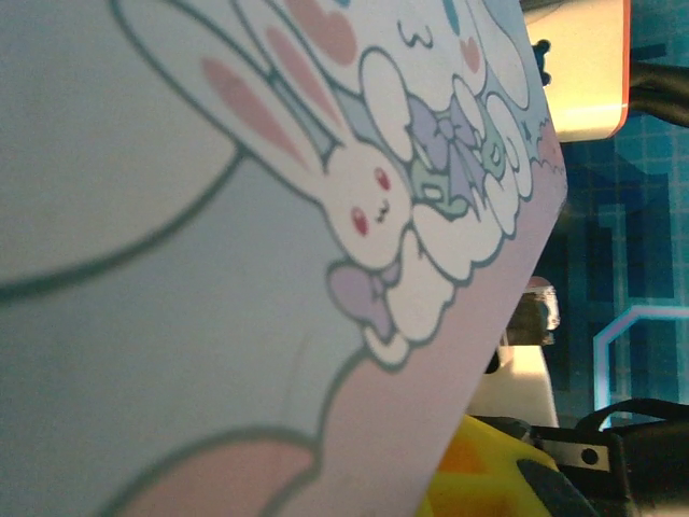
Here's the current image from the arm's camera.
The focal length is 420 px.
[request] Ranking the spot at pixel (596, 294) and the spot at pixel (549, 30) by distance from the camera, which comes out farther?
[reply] spot at pixel (596, 294)
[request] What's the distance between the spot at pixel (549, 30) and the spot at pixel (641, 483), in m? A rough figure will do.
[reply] 0.40
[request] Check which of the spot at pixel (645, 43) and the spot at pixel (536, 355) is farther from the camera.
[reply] spot at pixel (645, 43)
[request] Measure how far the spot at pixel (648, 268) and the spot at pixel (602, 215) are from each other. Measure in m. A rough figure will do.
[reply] 0.09
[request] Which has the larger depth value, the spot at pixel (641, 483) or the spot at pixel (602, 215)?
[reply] spot at pixel (602, 215)
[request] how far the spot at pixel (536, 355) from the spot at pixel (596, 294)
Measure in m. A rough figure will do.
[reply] 0.49
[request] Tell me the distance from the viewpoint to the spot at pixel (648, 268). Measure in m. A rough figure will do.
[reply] 0.57
